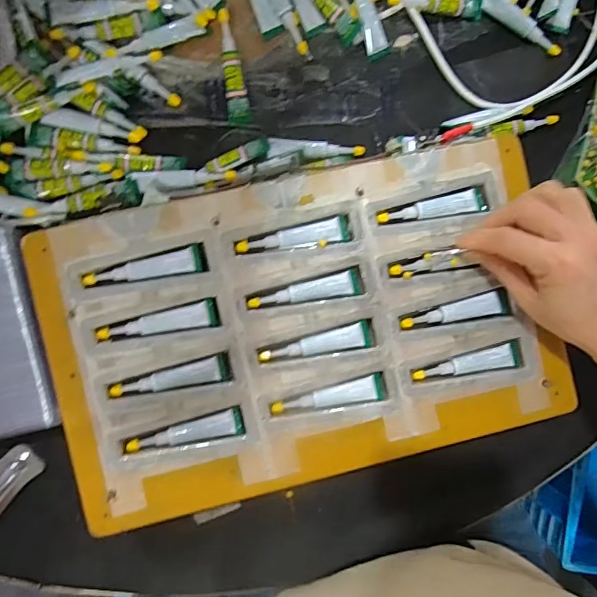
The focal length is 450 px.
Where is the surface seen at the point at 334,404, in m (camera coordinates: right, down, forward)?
(0.028, 0.081, 0.348)

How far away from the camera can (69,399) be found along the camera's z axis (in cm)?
33.2

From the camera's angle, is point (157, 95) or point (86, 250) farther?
point (157, 95)

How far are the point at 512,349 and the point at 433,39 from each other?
0.266 meters

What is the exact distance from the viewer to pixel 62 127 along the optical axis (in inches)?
14.31

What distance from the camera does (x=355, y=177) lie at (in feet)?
1.137

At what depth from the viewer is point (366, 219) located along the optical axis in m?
0.349

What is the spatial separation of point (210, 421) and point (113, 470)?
77 mm

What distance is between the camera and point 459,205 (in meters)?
0.358

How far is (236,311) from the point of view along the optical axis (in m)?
0.340

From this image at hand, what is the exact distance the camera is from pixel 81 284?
1.100ft

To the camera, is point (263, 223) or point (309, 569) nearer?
point (263, 223)

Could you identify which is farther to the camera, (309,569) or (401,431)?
(309,569)

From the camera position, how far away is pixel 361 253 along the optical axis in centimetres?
34.9

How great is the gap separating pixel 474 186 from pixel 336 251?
4.85 inches

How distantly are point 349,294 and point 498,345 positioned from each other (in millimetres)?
127

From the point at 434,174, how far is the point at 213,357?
0.728 ft

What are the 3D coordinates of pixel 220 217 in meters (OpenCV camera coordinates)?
(-0.058, -0.061, 0.341)

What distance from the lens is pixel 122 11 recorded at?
355mm

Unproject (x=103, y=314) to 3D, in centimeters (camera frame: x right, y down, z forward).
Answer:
(-14.4, 1.1, 33.5)

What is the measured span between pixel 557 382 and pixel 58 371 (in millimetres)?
383
